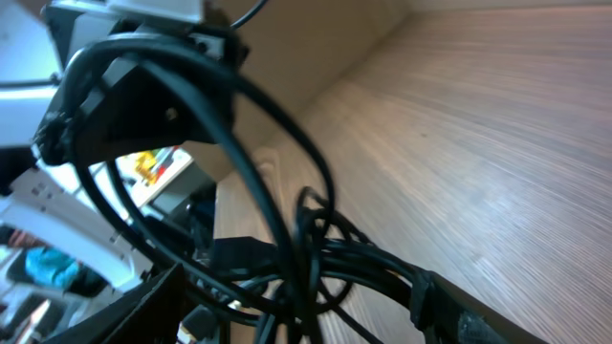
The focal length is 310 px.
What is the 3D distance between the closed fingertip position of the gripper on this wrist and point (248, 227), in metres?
0.606

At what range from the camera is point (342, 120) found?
72.6 centimetres

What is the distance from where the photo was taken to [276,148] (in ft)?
2.866

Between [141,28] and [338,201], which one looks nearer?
[141,28]

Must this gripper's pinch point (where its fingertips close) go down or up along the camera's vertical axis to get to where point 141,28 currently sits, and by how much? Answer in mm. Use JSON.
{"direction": "up", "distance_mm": 105}

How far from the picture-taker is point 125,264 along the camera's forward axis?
419 millimetres

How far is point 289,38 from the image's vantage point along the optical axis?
2.829 feet

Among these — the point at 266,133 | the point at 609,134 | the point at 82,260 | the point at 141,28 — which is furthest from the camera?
the point at 266,133

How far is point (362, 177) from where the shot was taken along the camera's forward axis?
0.536m

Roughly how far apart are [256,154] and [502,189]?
70.5cm

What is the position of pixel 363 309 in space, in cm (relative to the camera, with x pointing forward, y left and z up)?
(36.7, -7.2, -16.4)

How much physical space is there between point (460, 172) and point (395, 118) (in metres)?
0.212

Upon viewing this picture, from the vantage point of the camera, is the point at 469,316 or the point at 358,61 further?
the point at 358,61

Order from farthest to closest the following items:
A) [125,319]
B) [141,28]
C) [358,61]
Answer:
[358,61], [141,28], [125,319]

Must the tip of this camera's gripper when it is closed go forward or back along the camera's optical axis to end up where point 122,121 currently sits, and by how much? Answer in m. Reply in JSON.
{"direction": "forward", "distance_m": 0.053}

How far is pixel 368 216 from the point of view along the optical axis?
0.464 meters

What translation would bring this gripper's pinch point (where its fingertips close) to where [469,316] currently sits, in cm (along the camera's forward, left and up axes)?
(-2.7, -3.7, 0.3)

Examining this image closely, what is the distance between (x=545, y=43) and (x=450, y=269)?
0.385 m

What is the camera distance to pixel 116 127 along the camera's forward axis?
5.72 inches

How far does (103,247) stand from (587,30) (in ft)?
2.359

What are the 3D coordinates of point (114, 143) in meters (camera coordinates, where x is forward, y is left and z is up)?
(0.143, 0.088, 0.013)

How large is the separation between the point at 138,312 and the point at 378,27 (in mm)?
973

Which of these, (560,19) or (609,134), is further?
(560,19)

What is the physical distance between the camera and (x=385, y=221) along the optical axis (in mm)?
435

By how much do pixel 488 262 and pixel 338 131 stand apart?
0.443 metres

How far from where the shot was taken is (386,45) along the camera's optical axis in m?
0.851

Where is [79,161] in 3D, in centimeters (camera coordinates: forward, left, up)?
(12.6, 9.1, 0.4)
